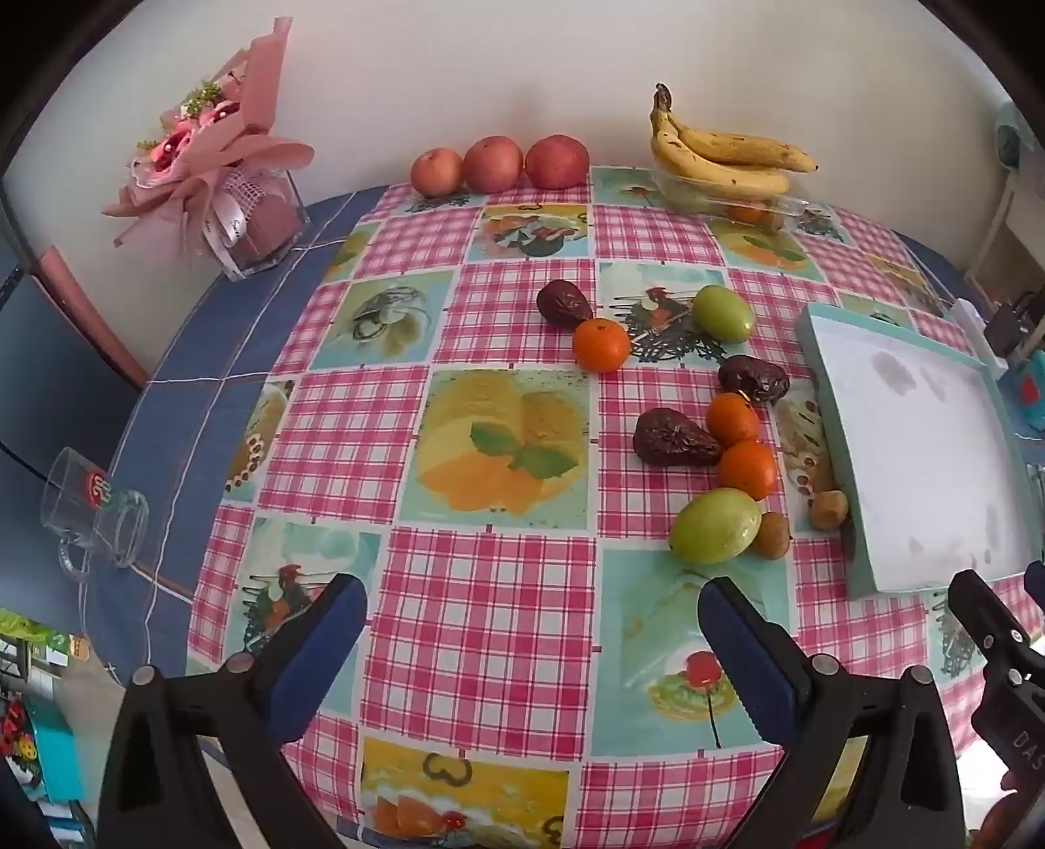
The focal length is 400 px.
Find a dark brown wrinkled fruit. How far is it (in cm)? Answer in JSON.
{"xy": [665, 437], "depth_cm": 20.8}
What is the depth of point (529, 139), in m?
0.405
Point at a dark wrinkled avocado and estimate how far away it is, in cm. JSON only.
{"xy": [563, 305], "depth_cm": 26.6}
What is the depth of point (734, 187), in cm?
29.1
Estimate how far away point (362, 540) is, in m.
0.225
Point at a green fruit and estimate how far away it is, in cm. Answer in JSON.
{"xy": [716, 526], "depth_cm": 17.6}
